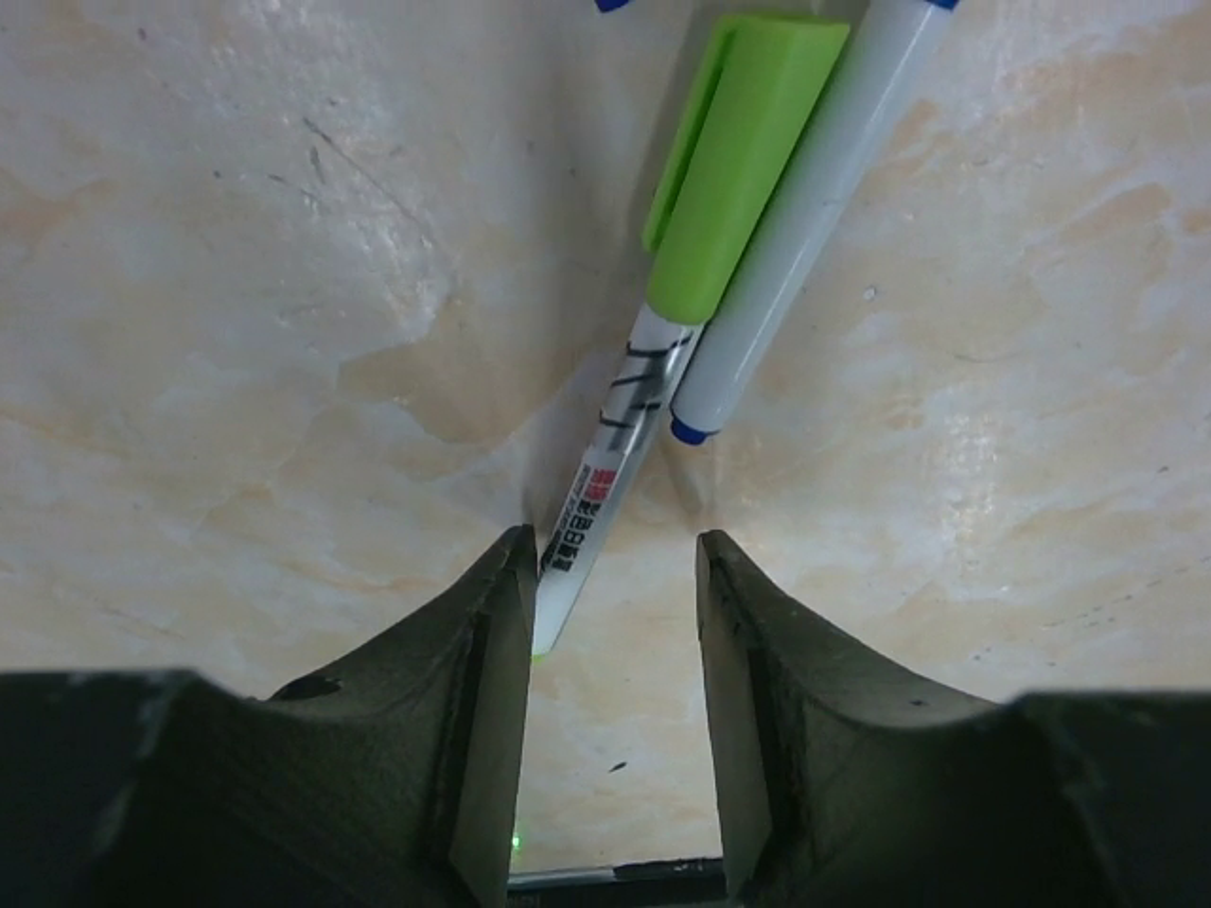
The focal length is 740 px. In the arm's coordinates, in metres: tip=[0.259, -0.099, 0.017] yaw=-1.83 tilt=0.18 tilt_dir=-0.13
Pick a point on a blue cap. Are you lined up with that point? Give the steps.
Blue cap: at (691, 436)
Spot straight below the gripper: (621, 526)
Offset right in the image ≈ 0.013 m
Offset up in the image ≈ 0.031 m
Image right, in the arm's axes = (cos(yaw), sin(yaw)) = (cos(-1.83), sin(-1.83)) = (-0.256, -0.967)
Image up, in the arm's axes = (-sin(yaw), cos(yaw)) = (0.967, -0.256)
Move = offset right × image right + offset up × image up = 0.013 × (-0.256, -0.967) + 0.031 × (0.967, -0.256) = (0.027, -0.021) m
New position = tip + move = (0.259, -0.099) + (0.027, -0.021) = (0.286, -0.120) m
Distance to move = √(0.027² + (-0.021)²) = 0.034 m
Lined up (within 0.02 m)? 0.034 ≥ 0.02, so no
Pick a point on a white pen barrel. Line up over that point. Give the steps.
White pen barrel: at (897, 36)
Spot straight below the gripper: (621, 526)
Offset right in the image ≈ 0.033 m
Offset up in the image ≈ 0.093 m
Image right, in the arm's axes = (cos(yaw), sin(yaw)) = (cos(-1.83), sin(-1.83)) = (-0.256, -0.967)
Image up, in the arm's axes = (-sin(yaw), cos(yaw)) = (0.967, -0.256)
Move = offset right × image right + offset up × image up = 0.033 × (-0.256, -0.967) + 0.093 × (0.967, -0.256) = (0.081, -0.056) m
New position = tip + move = (0.259, -0.099) + (0.081, -0.056) = (0.340, -0.155) m
Distance to move = √(0.081² + (-0.056)²) = 0.098 m
Lined up to begin with (within 0.02 m)? 0.098 ≥ 0.02, so no
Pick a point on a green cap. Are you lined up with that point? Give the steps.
Green cap: at (763, 74)
Spot straight below the gripper: (621, 526)
Offset right in the image ≈ 0.018 m
Offset up in the image ≈ 0.089 m
Image right, in the arm's axes = (cos(yaw), sin(yaw)) = (cos(-1.83), sin(-1.83)) = (-0.256, -0.967)
Image up, in the arm's axes = (-sin(yaw), cos(yaw)) = (0.967, -0.256)
Move = offset right × image right + offset up × image up = 0.018 × (-0.256, -0.967) + 0.089 × (0.967, -0.256) = (0.081, -0.040) m
New position = tip + move = (0.259, -0.099) + (0.081, -0.040) = (0.340, -0.139) m
Distance to move = √(0.081² + (-0.040)²) = 0.090 m
Lined up (within 0.02 m)? 0.090 ≥ 0.02, so no
